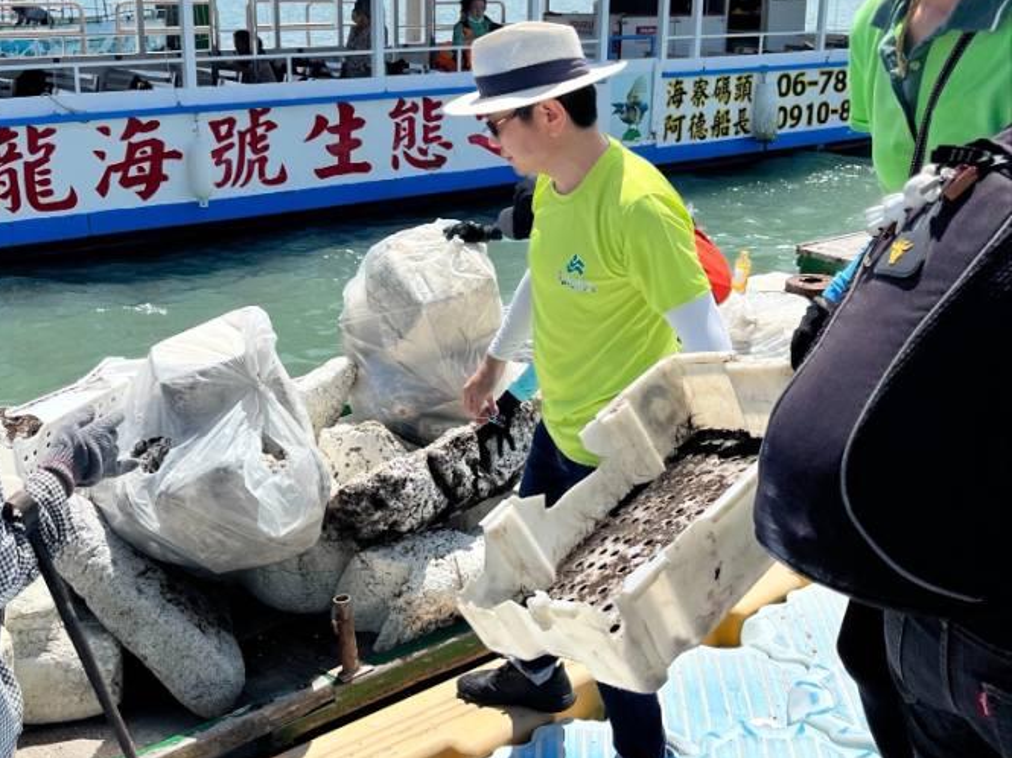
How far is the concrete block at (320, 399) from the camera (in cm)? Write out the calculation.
Edge pixels: (311, 370), (334, 424)
Real span ~ 21.7 cm
Apparent span = sqrt((334 - 311)**2 + (424 - 370)**2) = 59 px
Focal length ~ 1090 px
Depth = focal length * real span / apparent span = 1090 * 21.7 / 59 = 400.9 cm
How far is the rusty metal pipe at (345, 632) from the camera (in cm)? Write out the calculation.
Edge pixels: (341, 594), (350, 680)
Real span ~ 21.8 cm
Apparent span = sqrt((350 - 341)**2 + (680 - 594)**2) = 86 px
Depth = focal length * real span / apparent span = 1090 * 21.8 / 86 = 276.3 cm
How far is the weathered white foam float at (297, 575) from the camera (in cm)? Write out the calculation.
Edge pixels: (249, 592), (354, 547)
Real span ~ 32.7 cm
Apparent span = sqrt((354 - 249)**2 + (592 - 547)**2) = 114 px
Depth = focal length * real span / apparent span = 1090 * 32.7 / 114 = 312.7 cm
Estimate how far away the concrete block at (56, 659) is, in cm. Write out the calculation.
Edge pixels: (39, 578), (39, 726)
Real span ~ 37.2 cm
Apparent span = 726 - 578 = 148 px
Depth = focal length * real span / apparent span = 1090 * 37.2 / 148 = 274.0 cm
